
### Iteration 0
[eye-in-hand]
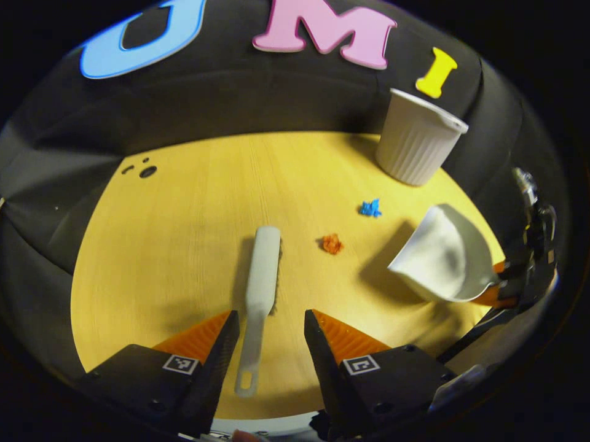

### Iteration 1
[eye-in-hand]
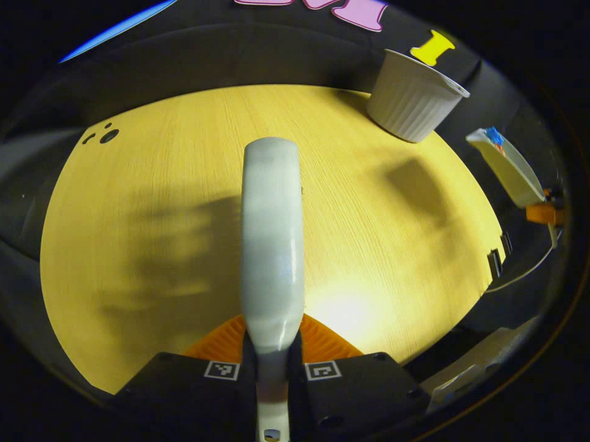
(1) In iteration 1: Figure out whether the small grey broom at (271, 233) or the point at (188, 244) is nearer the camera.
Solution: The small grey broom at (271, 233)
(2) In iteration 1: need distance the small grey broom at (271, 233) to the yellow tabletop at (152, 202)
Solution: 18.0 centimeters
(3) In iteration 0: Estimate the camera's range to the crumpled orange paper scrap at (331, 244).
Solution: 31.2 centimeters
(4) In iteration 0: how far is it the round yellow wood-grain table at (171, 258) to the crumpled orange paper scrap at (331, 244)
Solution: 26.4 centimeters
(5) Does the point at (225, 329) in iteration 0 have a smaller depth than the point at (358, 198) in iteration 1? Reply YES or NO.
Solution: YES
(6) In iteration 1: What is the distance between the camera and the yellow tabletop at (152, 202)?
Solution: 18.4 centimeters
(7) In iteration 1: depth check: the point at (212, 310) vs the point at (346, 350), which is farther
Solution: The point at (212, 310)
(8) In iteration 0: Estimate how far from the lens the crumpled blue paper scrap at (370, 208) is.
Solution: 36.7 centimeters
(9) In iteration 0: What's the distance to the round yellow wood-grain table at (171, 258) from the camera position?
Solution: 26.8 centimeters
